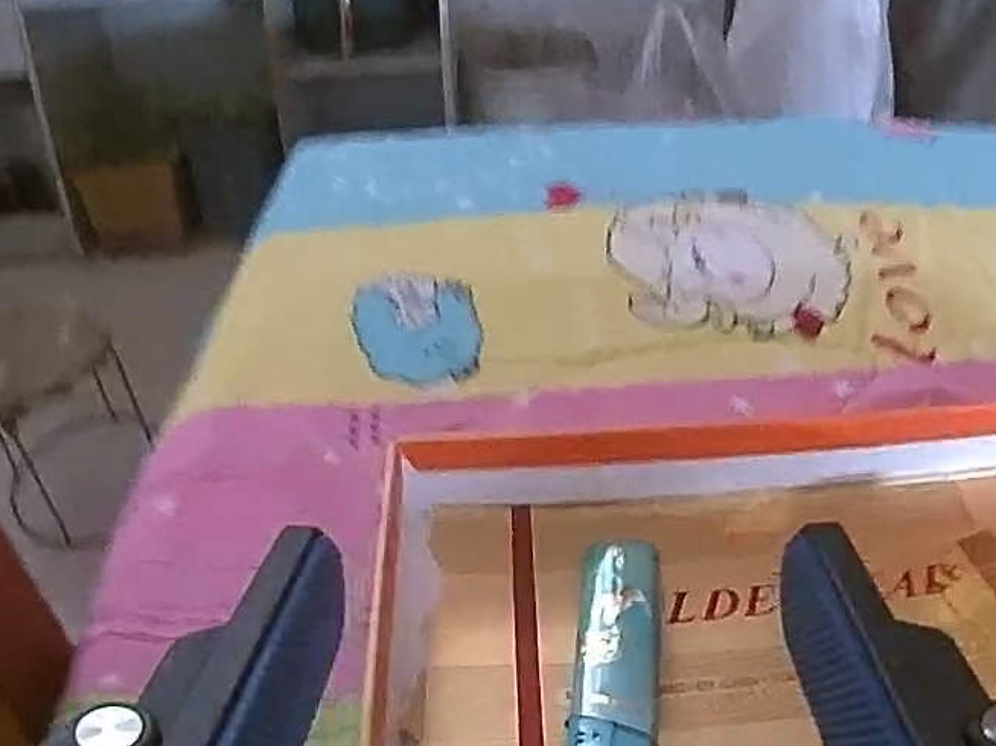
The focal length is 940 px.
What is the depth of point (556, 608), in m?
0.261
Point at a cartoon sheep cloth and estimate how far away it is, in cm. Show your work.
Location: (708, 258)
Endpoints: (607, 251), (851, 277)
Size in the image = sqrt((851 - 607)^2 + (277 - 251)^2) = 245 px
Actual size ≈ 11.1 cm
Depth = focal length * actual size / size in the image = 940 * 11.1 / 245 = 42.6 cm
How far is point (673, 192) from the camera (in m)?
0.470
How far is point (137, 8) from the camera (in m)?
1.717
